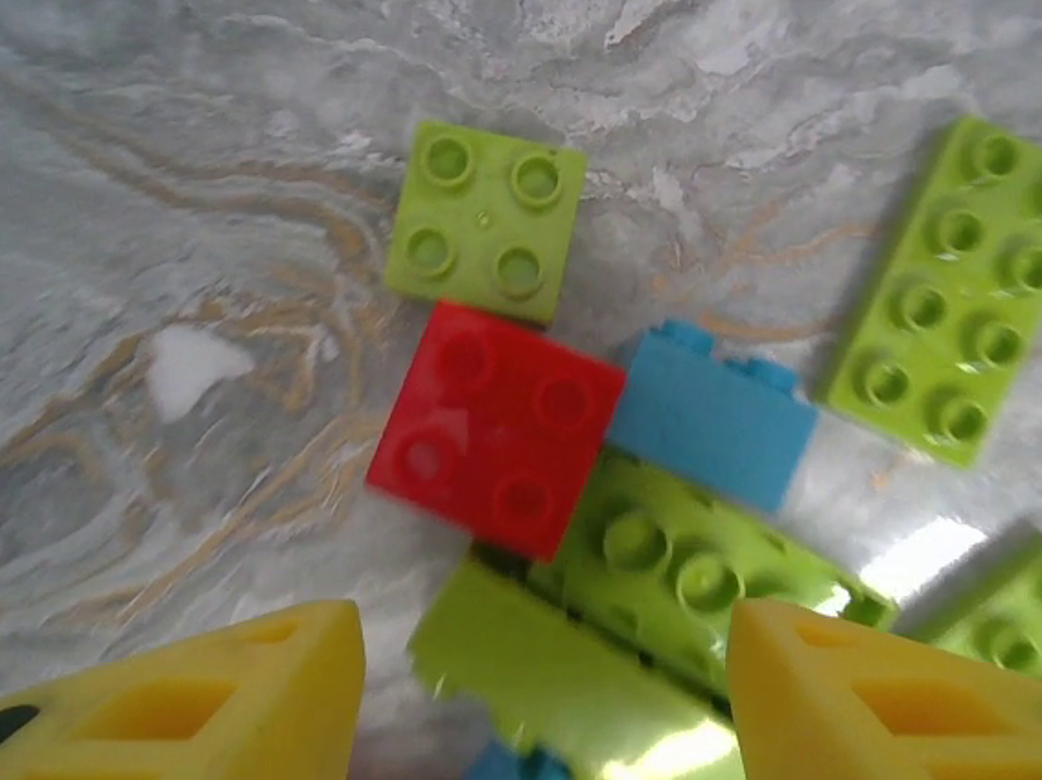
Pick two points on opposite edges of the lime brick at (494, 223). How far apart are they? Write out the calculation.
Real span ~ 3.1 cm
Opposite edges: (400, 203), (569, 239)
Span in the image = sqrt((569 - 400)**2 + (239 - 203)**2) = 173 px
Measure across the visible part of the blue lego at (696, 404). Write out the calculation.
Real span ~ 3.1 cm
Opposite edges: (629, 375), (802, 451)
Span in the image = sqrt((802 - 629)**2 + (451 - 375)**2) = 189 px
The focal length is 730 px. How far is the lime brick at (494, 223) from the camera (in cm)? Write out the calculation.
Distance from the camera = focal length * real span / span in the image = 730 * 3.1 / 173 = 13.1 cm
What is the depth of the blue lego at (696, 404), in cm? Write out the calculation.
Distance from the camera = focal length * real span / span in the image = 730 * 3.1 / 189 = 12.0 cm
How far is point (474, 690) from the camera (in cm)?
11.7
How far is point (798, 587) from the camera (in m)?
0.14
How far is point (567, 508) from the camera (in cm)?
11.2
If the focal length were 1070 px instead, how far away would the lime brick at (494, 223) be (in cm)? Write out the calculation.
Distance from the camera = focal length * real span / span in the image = 1070 * 3.1 / 173 = 19.2 cm
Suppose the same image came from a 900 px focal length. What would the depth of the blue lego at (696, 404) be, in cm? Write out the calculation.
Distance from the camera = focal length * real span / span in the image = 900 * 3.1 / 189 = 14.8 cm
